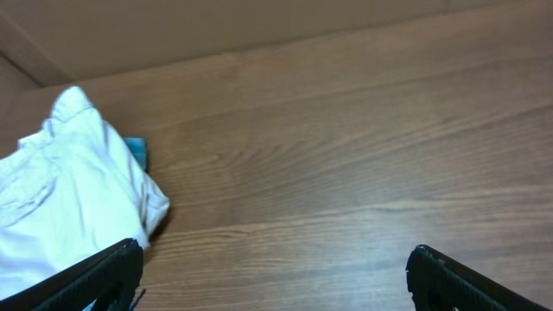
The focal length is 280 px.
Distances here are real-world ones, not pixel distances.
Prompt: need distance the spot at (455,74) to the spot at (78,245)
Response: About 60 centimeters apart.

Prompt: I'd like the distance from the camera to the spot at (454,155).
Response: It's about 39 centimeters away.

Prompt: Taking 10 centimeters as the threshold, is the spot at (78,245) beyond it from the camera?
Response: yes

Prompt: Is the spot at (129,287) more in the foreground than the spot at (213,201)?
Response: yes

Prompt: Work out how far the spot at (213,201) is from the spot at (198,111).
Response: approx 19 centimeters

